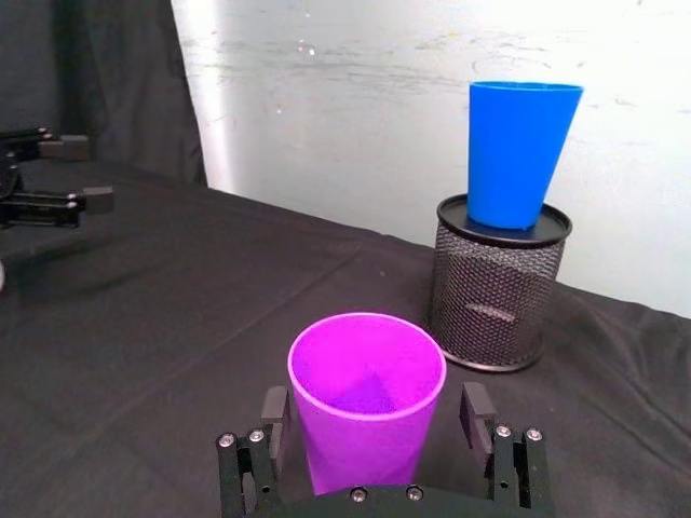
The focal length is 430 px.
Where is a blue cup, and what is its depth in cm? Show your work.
Pixel: (519, 119)
Endpoints: (468, 154), (558, 156)
Apparent size = √((558 - 468)² + (156 - 154)²) = 90 px
Real size ≈ 5.0 cm
Depth = focal length · real size / apparent size = 430 · 5.0 / 90 = 23.9 cm
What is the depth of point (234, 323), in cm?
33.3
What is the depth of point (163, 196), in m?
0.590
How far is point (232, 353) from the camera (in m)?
0.299
